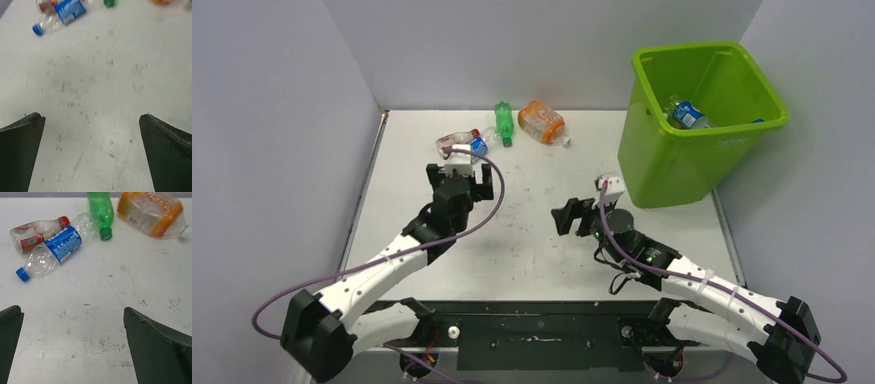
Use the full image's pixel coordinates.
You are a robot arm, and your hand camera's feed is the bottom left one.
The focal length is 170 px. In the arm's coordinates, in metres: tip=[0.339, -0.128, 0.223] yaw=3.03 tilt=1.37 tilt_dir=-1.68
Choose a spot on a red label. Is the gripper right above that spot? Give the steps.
Red label: pixel (31, 243)
Spot straight below the gripper: (74, 349)
Error right in the picture ≈ -0.105 m
Error up in the picture ≈ 0.229 m
Picture right, in the arm's axes = (cos(yaw), sin(yaw)) = (cos(3.03), sin(3.03)) = (-0.994, 0.111)
Picture up, in the arm's axes = (-sin(yaw), cos(yaw)) = (-0.111, -0.994)
Move = error right × picture right + error up × picture up = -0.105 × (-0.994, 0.111) + 0.229 × (-0.111, -0.994) = (0.079, -0.239) m
New position = tip + move = (0.339, -0.128) + (0.079, -0.239) = (0.418, -0.367) m
Distance to move = √(0.079² + (-0.239)²) = 0.252 m
Lined up (within 0.02 m)? 0.252 ≥ 0.02, so no
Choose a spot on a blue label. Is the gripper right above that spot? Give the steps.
Blue label: pixel (57, 248)
Spot straight below the gripper: (74, 349)
Error right in the picture ≈ -0.044 m
Error up in the picture ≈ 0.213 m
Picture right, in the arm's axes = (cos(yaw), sin(yaw)) = (cos(3.03), sin(3.03)) = (-0.994, 0.111)
Picture up, in the arm's axes = (-sin(yaw), cos(yaw)) = (-0.111, -0.994)
Move = error right × picture right + error up × picture up = -0.044 × (-0.994, 0.111) + 0.213 × (-0.111, -0.994) = (0.020, -0.217) m
New position = tip + move = (0.339, -0.128) + (0.020, -0.217) = (0.359, -0.345) m
Distance to move = √(0.020² + (-0.217)²) = 0.218 m
Lined up (within 0.02 m)? 0.218 ≥ 0.02, so no
